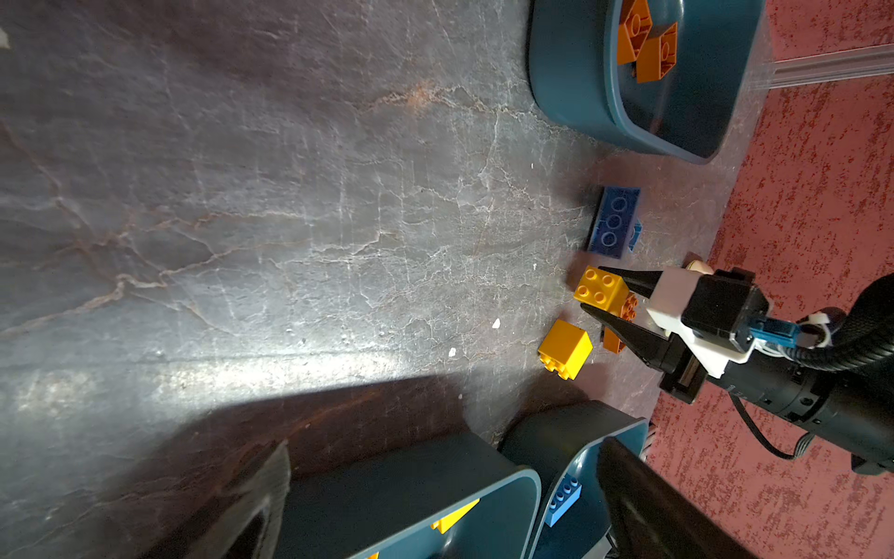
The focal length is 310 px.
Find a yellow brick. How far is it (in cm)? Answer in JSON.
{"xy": [566, 346], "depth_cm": 30.1}
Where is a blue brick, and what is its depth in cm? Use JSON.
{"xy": [566, 495], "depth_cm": 38.6}
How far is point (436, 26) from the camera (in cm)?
16.8
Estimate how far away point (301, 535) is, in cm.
14.2
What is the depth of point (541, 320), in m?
0.31
